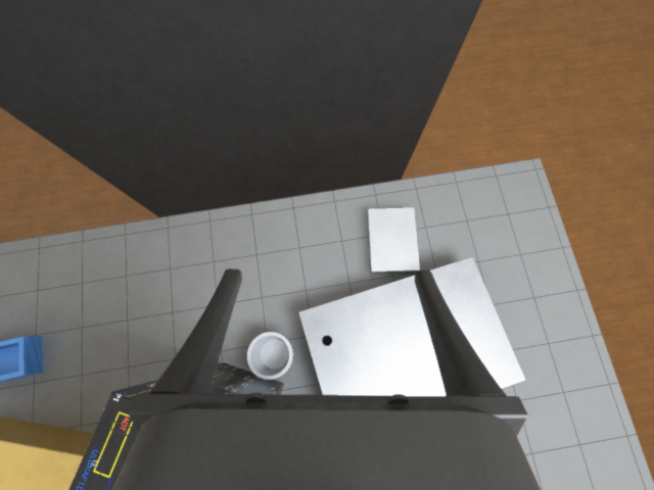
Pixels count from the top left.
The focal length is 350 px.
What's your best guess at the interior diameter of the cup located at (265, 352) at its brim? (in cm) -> 4 cm
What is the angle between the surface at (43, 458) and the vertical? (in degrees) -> 90 deg
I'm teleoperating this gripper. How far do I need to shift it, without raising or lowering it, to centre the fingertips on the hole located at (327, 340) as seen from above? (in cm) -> 3 cm
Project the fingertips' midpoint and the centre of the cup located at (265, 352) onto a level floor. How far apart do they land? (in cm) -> 8 cm
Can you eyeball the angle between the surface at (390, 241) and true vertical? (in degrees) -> 90 deg
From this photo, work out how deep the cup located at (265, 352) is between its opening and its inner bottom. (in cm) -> 4 cm
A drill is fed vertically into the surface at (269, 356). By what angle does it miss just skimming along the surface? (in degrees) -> 90 deg
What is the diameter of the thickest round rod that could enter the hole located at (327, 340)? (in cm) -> 1 cm
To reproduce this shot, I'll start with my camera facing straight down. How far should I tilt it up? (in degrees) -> 14 deg
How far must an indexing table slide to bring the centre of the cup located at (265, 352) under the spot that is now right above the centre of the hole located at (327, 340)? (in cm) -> 6 cm
